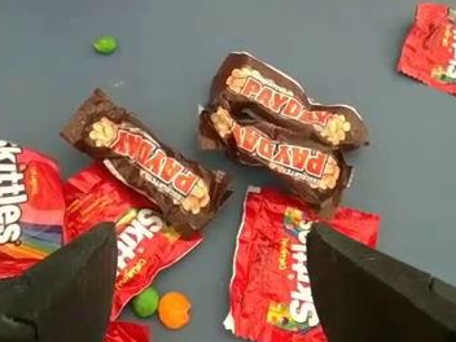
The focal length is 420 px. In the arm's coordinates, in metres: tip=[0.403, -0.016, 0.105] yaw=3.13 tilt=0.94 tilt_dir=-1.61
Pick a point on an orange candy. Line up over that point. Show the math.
Orange candy: pixel (175, 305)
Where the gripper would land: (189, 329)
Offset right in the image: about -0.007 m
Offset up in the image: about 0.011 m
Image right, in the arm's axes = (cos(yaw), sin(yaw)) = (cos(3.13), sin(3.13)) = (-1.000, 0.012)
Image up, in the arm's axes = (-sin(yaw), cos(yaw)) = (-0.012, -1.000)
Move = offset right * image right + offset up * image up = -0.007 * (-1.000, 0.012) + 0.011 * (-0.012, -1.000) = (0.007, -0.011) m
New position = tip + move = (0.403, -0.016) + (0.007, -0.011) = (0.410, -0.027) m
Length of the move = sqrt(0.007^2 + (-0.011)^2) = 0.013 m
Lined up already (within 0.02 m)? 0.013 < 0.02, so yes
